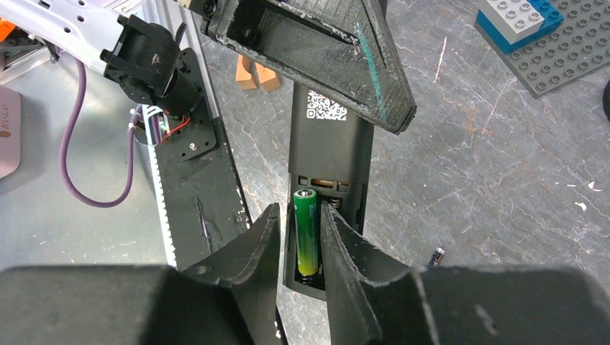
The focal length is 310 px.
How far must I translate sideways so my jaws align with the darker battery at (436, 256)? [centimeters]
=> 14.7 centimeters to the right.
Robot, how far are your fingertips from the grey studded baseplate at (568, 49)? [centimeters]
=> 41.0 centimeters.
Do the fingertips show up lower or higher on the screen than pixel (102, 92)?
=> Lower.
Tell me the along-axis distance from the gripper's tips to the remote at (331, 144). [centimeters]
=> 1.5 centimeters.
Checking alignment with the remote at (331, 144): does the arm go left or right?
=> Right.
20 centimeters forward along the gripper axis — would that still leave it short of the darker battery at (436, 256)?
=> No.
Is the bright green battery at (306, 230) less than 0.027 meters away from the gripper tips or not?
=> Yes.
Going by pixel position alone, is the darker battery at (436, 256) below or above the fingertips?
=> Below.
